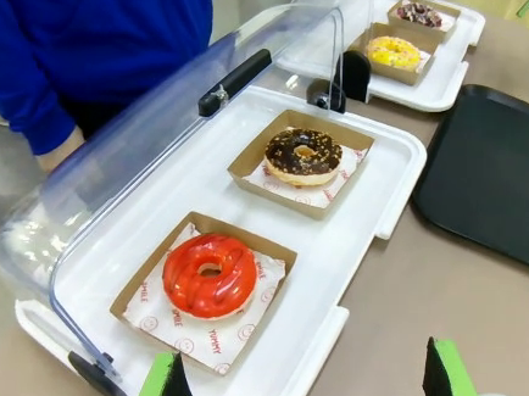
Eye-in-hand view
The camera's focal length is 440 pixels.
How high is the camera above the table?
Approximately 0.386 m
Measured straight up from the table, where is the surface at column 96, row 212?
Approximately 0.187 m
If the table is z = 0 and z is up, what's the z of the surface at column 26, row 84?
Approximately 0.108 m
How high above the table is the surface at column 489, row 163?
Approximately 0.000 m
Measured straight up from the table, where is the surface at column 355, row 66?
Approximately 0.060 m
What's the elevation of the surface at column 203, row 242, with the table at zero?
Approximately 0.045 m
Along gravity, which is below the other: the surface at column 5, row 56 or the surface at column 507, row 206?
The surface at column 507, row 206
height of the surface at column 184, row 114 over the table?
Approximately 0.194 m
